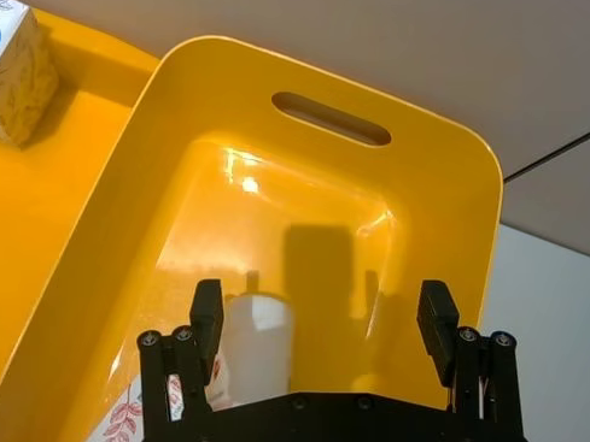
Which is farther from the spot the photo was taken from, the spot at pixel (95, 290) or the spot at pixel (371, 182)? spot at pixel (371, 182)
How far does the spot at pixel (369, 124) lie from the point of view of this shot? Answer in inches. 12.3
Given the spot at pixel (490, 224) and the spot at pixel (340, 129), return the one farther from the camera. spot at pixel (340, 129)
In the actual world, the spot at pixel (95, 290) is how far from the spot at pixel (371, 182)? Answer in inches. 8.2
